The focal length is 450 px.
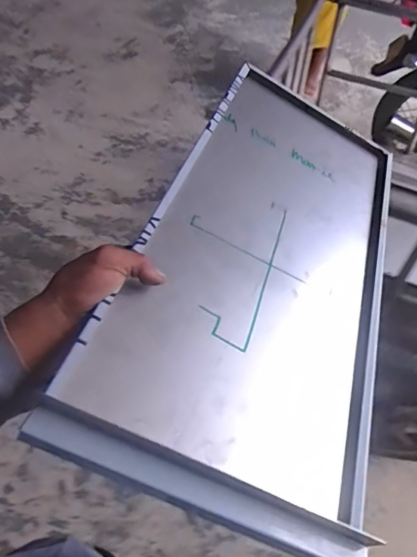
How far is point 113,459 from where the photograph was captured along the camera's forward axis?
35.1cm

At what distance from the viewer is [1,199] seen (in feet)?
6.033

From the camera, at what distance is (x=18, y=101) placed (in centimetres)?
203.8

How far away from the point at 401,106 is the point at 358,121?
1.236 ft

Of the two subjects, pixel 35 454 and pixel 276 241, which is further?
pixel 35 454

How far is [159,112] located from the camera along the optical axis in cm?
222.6

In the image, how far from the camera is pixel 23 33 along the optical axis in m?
2.191

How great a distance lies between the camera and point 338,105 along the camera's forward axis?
224.3cm

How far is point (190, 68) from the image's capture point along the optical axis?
230.3 cm

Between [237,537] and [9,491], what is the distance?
0.642m

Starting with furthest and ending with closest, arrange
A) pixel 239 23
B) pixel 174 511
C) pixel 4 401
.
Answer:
pixel 239 23
pixel 174 511
pixel 4 401

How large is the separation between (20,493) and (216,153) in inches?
45.40

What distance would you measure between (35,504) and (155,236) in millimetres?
1111

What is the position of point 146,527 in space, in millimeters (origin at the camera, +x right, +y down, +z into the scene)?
(-165, 680, 1250)

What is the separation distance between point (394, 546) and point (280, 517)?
1.081 meters

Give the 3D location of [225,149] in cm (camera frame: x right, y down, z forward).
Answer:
(2.4, -17.4, 61.2)

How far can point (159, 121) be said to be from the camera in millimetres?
2139

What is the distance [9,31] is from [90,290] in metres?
2.261

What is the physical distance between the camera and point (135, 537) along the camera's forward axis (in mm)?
1237

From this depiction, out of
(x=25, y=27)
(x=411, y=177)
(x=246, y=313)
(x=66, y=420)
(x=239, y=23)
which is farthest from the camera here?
(x=239, y=23)

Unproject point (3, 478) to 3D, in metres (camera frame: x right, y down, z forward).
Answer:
(-0.566, 0.556, 1.299)

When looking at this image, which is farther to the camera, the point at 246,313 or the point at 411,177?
the point at 411,177

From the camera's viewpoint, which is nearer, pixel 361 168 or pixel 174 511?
pixel 361 168
